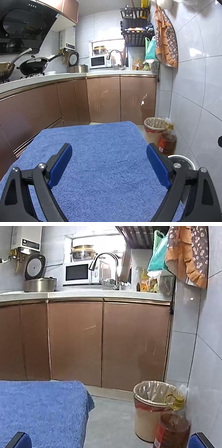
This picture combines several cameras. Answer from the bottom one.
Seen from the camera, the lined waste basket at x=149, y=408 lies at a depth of 0.878 m.
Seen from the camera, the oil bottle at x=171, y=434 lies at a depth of 0.737 m.
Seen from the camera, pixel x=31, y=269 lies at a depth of 1.756 m.
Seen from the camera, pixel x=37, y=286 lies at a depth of 1.467 m.
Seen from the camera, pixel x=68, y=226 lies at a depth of 1.809 m.
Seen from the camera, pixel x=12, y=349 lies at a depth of 1.065 m.
